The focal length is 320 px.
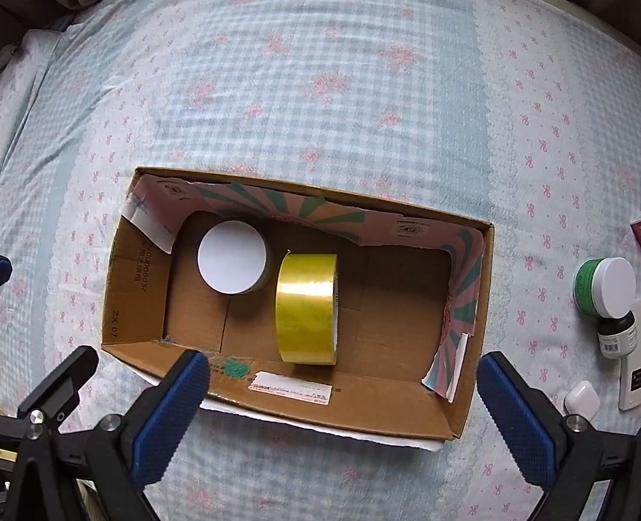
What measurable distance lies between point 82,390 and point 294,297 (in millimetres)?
388

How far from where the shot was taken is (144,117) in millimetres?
383

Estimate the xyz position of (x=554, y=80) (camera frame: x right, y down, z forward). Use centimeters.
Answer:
(33.8, -26.9, 31.5)

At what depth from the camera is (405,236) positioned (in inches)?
11.00

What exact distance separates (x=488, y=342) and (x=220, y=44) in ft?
1.766

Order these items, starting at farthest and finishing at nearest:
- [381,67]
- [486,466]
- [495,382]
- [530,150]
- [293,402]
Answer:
[381,67]
[530,150]
[486,466]
[293,402]
[495,382]

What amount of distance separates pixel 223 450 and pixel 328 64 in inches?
19.26

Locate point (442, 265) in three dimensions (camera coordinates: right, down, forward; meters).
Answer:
(0.124, 0.005, 0.307)

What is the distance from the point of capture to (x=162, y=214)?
30.2 cm

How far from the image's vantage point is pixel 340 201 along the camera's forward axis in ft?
0.789

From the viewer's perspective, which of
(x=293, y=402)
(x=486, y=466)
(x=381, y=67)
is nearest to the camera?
(x=293, y=402)

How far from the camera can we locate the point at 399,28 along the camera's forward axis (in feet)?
1.153

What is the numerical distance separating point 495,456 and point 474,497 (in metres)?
0.061

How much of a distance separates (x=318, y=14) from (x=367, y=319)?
432 millimetres

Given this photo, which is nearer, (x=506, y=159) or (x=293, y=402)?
(x=293, y=402)

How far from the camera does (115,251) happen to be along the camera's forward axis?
253 mm

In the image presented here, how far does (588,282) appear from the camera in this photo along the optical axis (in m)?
0.264

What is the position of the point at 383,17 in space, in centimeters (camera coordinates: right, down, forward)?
(8.5, -35.5, 35.7)

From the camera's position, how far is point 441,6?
0.349 meters

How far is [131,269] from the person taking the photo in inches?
10.80

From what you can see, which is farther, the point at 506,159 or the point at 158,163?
the point at 158,163

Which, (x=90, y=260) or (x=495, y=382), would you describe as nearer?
(x=495, y=382)

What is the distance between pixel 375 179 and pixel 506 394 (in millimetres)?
278
